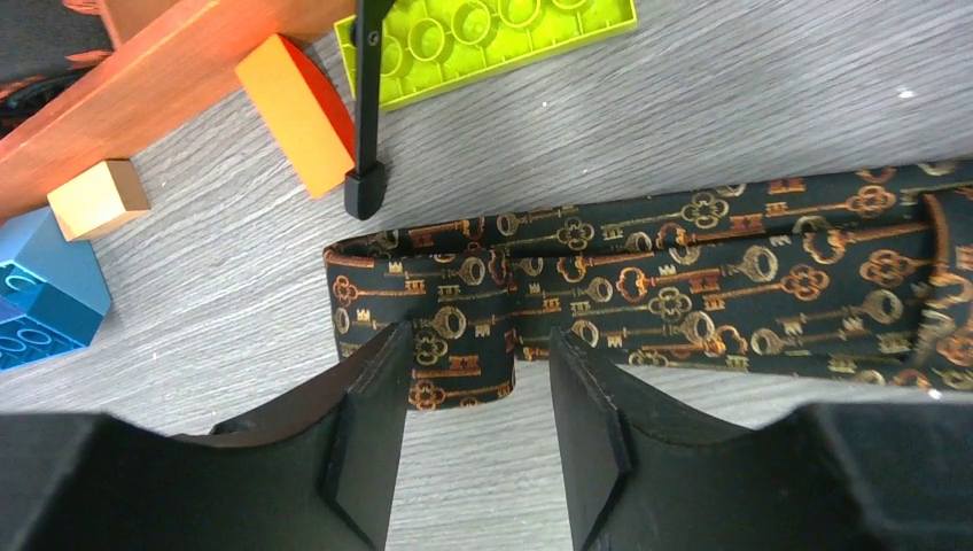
**Question:** If air were blown at the orange block at (295,98) from the photo's middle outward, which way would the orange block at (295,98) be pushed, right or left? Return JSON.
**Answer:** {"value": "left"}

**Question:** If this image is rotated 90 degrees counterclockwise, would the orange block at (295,98) end up above or below the gripper? Return JSON.
**Answer:** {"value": "below"}

